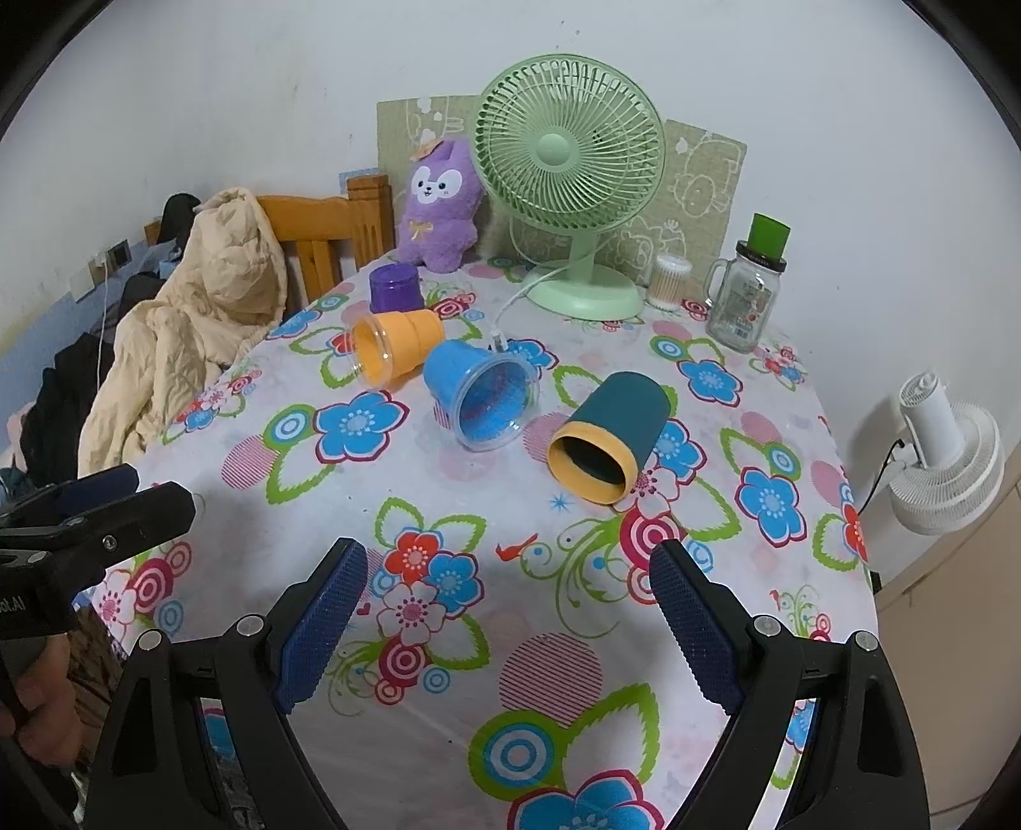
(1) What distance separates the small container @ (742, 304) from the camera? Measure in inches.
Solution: 16.5 inches
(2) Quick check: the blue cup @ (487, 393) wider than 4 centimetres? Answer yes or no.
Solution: yes
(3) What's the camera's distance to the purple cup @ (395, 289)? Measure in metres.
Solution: 0.368 metres
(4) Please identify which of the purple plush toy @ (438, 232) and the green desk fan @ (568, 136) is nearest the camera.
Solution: the green desk fan
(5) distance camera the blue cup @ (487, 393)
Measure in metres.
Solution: 0.337 metres
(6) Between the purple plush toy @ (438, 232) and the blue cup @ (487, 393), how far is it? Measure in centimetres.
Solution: 33.7 centimetres
